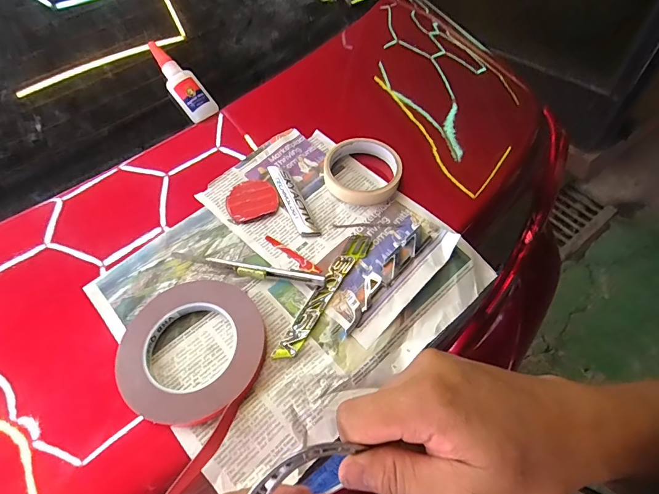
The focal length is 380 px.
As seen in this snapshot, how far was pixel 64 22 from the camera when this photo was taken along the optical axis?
0.492m

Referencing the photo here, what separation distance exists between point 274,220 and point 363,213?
9.9 cm

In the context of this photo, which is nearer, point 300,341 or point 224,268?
point 300,341

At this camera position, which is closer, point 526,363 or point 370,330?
point 370,330

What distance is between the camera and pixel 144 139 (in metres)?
0.490

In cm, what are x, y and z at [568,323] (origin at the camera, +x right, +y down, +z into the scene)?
(92.3, 29.6, 146.8)

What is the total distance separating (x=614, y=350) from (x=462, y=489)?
1615 mm

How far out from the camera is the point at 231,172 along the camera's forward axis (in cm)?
45.3

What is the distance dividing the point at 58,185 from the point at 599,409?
55.6 centimetres

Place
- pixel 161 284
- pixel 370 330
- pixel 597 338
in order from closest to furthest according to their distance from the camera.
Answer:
pixel 370 330 < pixel 161 284 < pixel 597 338

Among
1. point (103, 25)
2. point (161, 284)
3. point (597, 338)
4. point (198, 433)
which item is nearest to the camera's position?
point (198, 433)

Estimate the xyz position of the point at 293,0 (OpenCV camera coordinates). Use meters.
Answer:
(-0.058, -0.394, 0.610)

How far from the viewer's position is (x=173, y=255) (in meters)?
0.396

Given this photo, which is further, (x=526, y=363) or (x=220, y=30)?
(x=526, y=363)

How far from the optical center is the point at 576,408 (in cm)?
21.1

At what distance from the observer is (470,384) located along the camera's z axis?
0.198 m

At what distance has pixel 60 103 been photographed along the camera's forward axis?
469mm

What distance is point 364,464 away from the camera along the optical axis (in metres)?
0.199

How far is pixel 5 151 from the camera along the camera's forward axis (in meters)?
0.443

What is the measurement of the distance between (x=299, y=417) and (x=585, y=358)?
5.077 feet

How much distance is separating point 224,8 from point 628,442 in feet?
2.156

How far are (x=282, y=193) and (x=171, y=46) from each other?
28.5 cm

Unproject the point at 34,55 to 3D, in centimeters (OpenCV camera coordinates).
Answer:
(-36.5, -23.7, 47.2)
